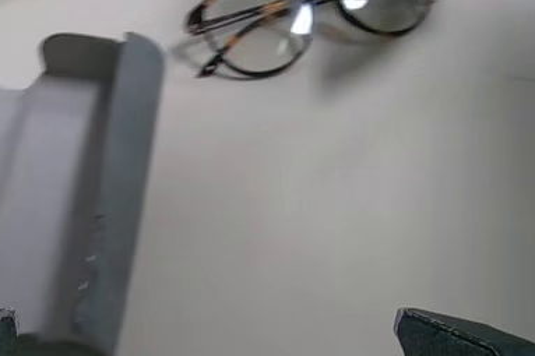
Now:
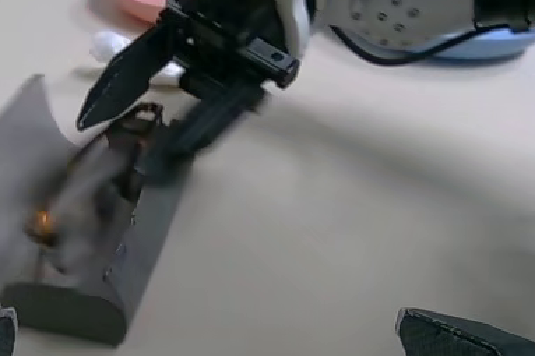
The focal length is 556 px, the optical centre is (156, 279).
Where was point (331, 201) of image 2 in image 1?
[292, 81]
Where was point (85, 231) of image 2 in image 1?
moved
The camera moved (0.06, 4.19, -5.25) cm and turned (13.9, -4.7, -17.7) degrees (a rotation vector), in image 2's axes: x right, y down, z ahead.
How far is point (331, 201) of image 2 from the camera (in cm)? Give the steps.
In image 1: (292, 81)
Lens distortion: small
Corrected for the turn = (292, 81) rotated by (-13.9, 4.7, 17.7) degrees = (367, 274)
Parallax in y = 274 − 201 = 73 px
Pixels from centre = 274 − 279 = -5 px
Depth = (focal length × move down − pixels from centre × move ahead) / parallax = (556 × 4.19 − (-5) × (-5.25)) / 73 = (2329.64 − 26.25) / 73 = 2303.39 / 73 = 31.6 cm
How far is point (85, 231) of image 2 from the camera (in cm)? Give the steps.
In image 1: it moved, so can't triangulate
Estimated depth ≈ 25.5 cm
